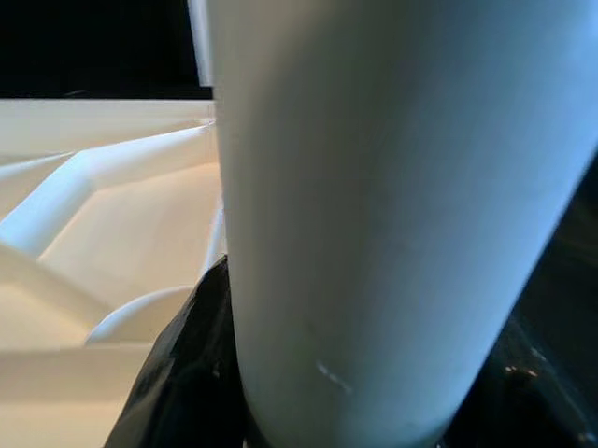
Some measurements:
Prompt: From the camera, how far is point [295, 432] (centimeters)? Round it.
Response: 6 centimeters

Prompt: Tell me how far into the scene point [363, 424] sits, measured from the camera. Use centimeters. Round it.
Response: 5 centimeters

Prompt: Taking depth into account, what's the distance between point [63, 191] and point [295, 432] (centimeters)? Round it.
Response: 24 centimeters

